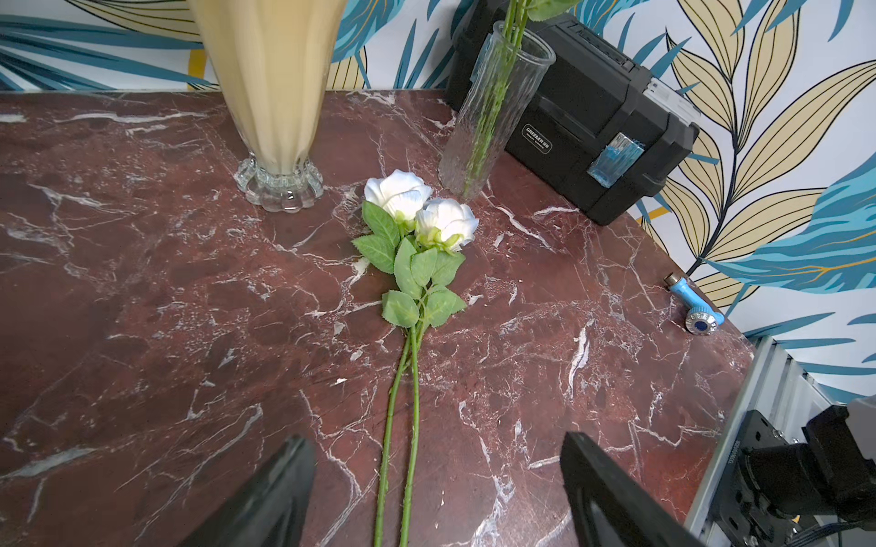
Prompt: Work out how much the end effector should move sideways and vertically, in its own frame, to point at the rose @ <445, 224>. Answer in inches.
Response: 0.4 in to the right, then 1.1 in down

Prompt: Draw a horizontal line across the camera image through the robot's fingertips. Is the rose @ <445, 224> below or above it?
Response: above

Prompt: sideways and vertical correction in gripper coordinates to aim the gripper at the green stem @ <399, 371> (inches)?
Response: 1.5 in to the left, then 5.1 in down

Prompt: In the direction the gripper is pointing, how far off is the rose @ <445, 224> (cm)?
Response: ~28.3 cm

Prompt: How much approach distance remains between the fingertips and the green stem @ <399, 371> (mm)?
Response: ~166 mm

